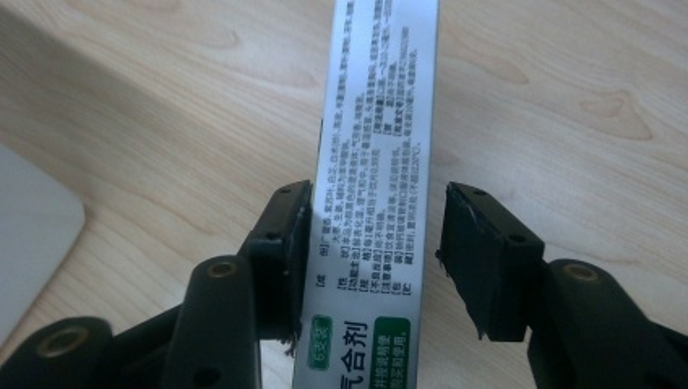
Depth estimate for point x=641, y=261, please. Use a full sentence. The image puts point x=641, y=261 at a depth of 16.8 cm.
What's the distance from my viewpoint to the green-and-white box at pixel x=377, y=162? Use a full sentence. The distance between the lens and the green-and-white box at pixel x=377, y=162 is 8.3 cm.
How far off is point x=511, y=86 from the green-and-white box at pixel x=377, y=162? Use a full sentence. Going straight from the green-and-white box at pixel x=377, y=162 to point x=511, y=86 covers 13.8 cm.
